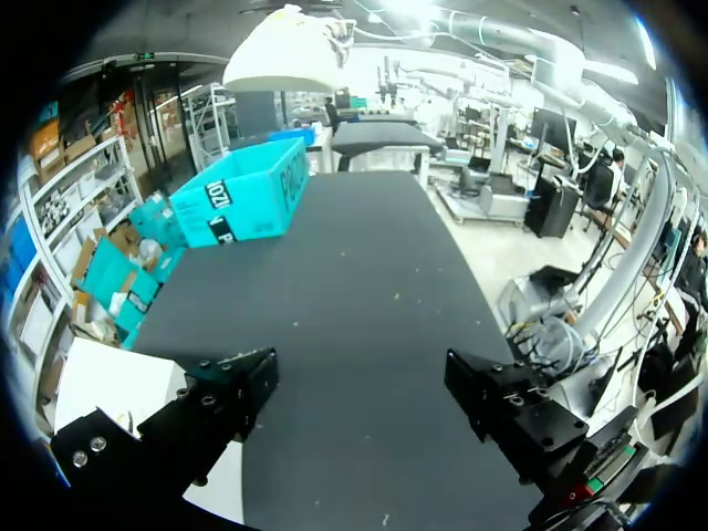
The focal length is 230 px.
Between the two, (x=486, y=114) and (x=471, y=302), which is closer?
(x=471, y=302)

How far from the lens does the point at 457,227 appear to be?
1.83m

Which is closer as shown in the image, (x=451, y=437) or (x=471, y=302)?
(x=451, y=437)

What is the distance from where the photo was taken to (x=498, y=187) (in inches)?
65.86

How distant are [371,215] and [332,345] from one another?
35.8 cm

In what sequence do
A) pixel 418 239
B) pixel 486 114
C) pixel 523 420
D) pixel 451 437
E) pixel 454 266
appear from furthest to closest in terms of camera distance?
pixel 486 114, pixel 418 239, pixel 454 266, pixel 451 437, pixel 523 420

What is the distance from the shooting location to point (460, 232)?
1.77 meters

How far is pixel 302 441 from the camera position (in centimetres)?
21.2

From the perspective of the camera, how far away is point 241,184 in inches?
16.31

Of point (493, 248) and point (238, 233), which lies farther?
point (493, 248)

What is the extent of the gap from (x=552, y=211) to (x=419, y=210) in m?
1.87

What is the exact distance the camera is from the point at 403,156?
4.402 feet

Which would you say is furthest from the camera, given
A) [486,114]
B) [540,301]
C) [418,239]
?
[486,114]

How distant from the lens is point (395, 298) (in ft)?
1.21

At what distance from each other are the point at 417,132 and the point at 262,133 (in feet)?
3.91

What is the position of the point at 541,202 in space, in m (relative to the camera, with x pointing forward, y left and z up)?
(1.595, -1.654, 0.631)

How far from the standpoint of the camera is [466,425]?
214mm

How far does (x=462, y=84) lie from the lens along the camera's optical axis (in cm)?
119.4

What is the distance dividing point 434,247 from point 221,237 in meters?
0.49

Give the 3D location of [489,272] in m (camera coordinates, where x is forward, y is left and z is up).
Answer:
(1.424, -0.879, -0.004)

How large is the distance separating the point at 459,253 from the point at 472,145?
12.064 feet

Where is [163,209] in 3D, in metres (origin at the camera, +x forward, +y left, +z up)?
(1.502, 1.786, 0.566)

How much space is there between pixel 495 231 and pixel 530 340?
1.23 m
